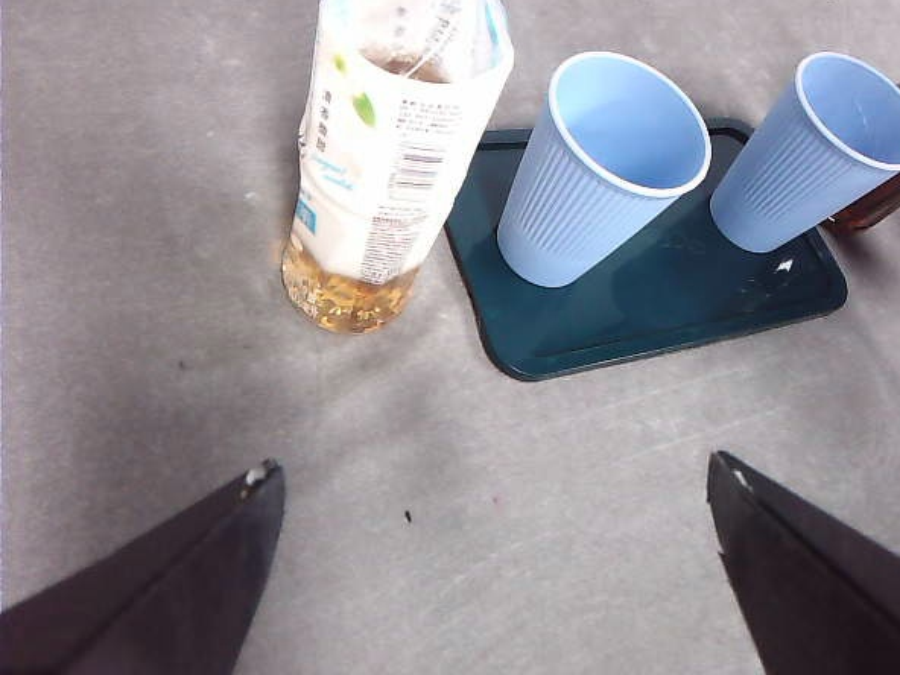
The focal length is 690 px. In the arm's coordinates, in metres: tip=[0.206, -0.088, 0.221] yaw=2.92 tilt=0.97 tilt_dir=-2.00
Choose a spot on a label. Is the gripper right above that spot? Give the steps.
Label: at (386, 142)
Going straight down, the gripper lands at: (366, 639)
Offset right in the image ≈ -0.024 m (measured in the arm's xy plane; from this camera angle, the point appears right of the landing spot)
Offset up in the image ≈ 0.123 m
Image right, in the arm's axes = (cos(yaw), sin(yaw)) = (cos(2.92), sin(2.92)) = (-0.976, 0.220)
Image up, in the arm's axes = (-sin(yaw), cos(yaw)) = (-0.220, -0.976)
Move = offset right · image right + offset up · image up = -0.024 · (-0.976, 0.220) + 0.123 · (-0.220, -0.976) = (-0.004, -0.125) m
New position = tip + move = (0.206, -0.088) + (-0.004, -0.125) = (0.202, -0.213) m
Distance to move = √((-0.004)² + (-0.125)²) = 0.125 m
Lined up (within 0.02 m)? 0.125 ≥ 0.02, so no
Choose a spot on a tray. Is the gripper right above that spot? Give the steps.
Tray: at (677, 288)
Going straight down, the gripper lands at: (366, 639)
Offset right in the image ≈ 0.165 m
Offset up in the image ≈ 0.194 m
Image right, in the arm's axes = (cos(yaw), sin(yaw)) = (cos(2.92), sin(2.92)) = (-0.976, 0.220)
Image up, in the arm's axes = (-sin(yaw), cos(yaw)) = (-0.220, -0.976)
Move = offset right · image right + offset up · image up = 0.165 · (-0.976, 0.220) + 0.194 · (-0.220, -0.976) = (-0.204, -0.153) m
New position = tip + move = (0.206, -0.088) + (-0.204, -0.153) = (0.002, -0.241) m
Distance to move = √((-0.204)² + (-0.153)²) = 0.255 m
Lined up (within 0.02 m)? 0.255 ≥ 0.02, so no
